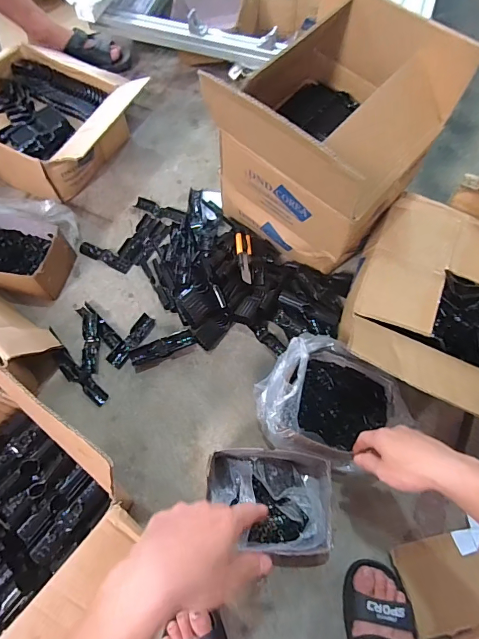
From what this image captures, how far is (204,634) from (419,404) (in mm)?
560

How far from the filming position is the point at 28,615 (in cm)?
54.0

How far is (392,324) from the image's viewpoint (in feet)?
2.365

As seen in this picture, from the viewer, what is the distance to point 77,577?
0.553m

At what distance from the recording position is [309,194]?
70.1 centimetres

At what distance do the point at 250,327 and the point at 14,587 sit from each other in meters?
0.592

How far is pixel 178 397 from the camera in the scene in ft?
2.629

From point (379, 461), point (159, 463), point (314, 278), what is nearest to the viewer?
point (379, 461)

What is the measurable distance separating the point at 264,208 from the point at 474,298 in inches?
17.00

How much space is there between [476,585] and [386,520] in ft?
0.542

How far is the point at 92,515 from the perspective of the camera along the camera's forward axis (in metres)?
0.597

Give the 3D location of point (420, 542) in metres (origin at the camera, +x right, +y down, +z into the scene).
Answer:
(0.318, 0.392, 0.692)

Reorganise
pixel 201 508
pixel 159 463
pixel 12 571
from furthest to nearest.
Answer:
pixel 159 463
pixel 12 571
pixel 201 508

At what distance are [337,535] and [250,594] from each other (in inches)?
7.11

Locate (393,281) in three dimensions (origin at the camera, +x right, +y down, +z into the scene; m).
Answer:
(0.288, -0.069, 0.768)

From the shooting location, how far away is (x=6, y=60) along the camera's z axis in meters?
1.066

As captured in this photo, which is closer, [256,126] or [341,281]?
[256,126]

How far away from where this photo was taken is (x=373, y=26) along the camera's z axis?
0.723 metres

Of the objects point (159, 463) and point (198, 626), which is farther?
point (159, 463)

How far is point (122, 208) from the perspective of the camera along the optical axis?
3.319ft

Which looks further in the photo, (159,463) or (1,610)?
(159,463)

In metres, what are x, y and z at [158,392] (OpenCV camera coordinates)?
(-0.165, 0.150, 0.810)

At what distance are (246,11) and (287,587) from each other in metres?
1.309
